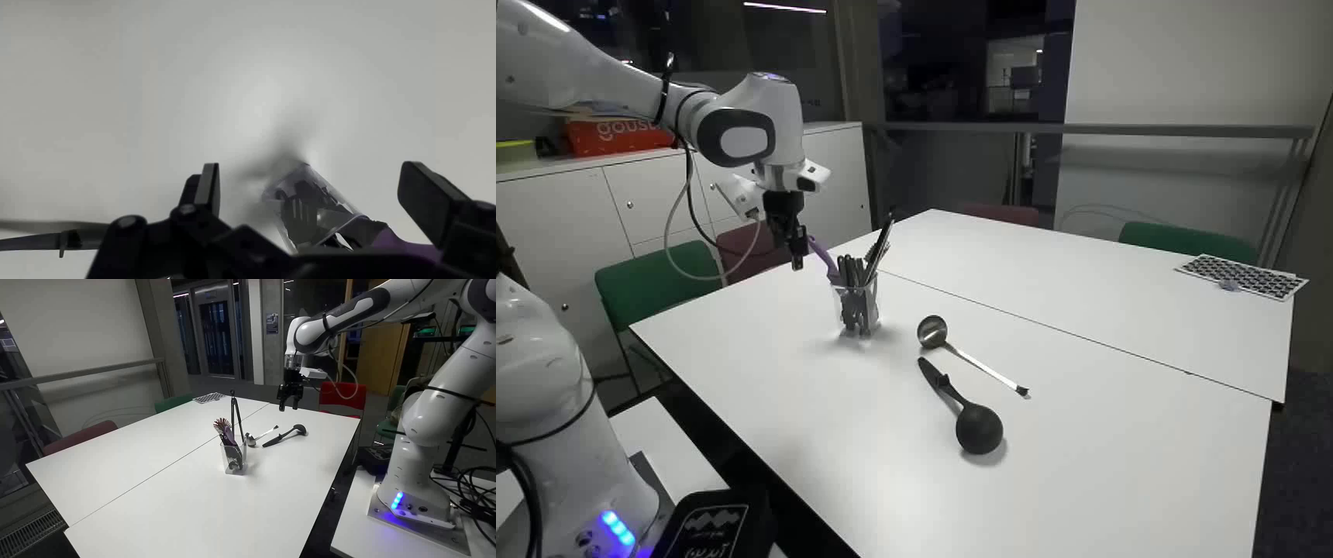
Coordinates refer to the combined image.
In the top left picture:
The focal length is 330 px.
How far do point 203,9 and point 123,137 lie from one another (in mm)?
205

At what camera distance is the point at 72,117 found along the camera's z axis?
17.07 inches

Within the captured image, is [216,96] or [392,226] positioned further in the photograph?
[392,226]

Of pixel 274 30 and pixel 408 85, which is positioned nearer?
pixel 274 30

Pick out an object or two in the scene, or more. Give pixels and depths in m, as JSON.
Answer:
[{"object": "cup", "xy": [293, 177], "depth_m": 0.532}]

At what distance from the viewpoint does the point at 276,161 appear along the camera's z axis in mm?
530

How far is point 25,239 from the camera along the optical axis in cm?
43.4

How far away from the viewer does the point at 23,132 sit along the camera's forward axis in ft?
1.397

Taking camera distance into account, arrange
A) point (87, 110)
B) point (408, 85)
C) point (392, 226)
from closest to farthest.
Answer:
1. point (87, 110)
2. point (408, 85)
3. point (392, 226)

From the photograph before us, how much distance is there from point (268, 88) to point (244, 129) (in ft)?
0.238

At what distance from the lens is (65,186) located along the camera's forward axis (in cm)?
46.2

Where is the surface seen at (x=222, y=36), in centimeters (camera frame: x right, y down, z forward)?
(-3.4, -14.0, 44.5)

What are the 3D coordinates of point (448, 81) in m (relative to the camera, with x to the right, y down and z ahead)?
(0.336, -0.097, 0.554)

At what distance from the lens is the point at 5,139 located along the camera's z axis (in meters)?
0.424

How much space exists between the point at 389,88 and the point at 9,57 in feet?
1.750

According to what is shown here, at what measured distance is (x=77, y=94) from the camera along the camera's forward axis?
1.396 ft

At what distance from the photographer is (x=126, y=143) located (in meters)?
0.462

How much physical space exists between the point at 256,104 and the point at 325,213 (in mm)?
182
